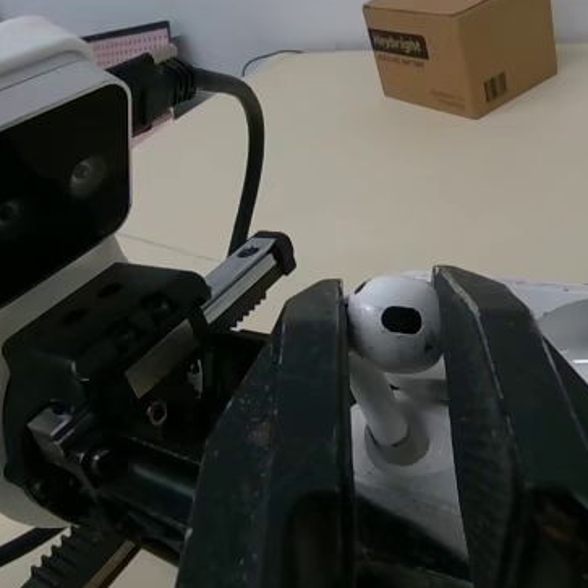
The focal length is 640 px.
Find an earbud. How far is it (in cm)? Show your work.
Location: (394, 310)
Edge pixels: (394, 276), (394, 373)
Size in the image = 373 - 276 = 97 px
True size ≈ 1.4 cm
Depth = focal length × true size / size in the image = 640 × 1.4 / 97 = 9.2 cm
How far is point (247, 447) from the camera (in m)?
0.064
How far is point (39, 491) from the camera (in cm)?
13.0
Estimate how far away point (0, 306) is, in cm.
12.6
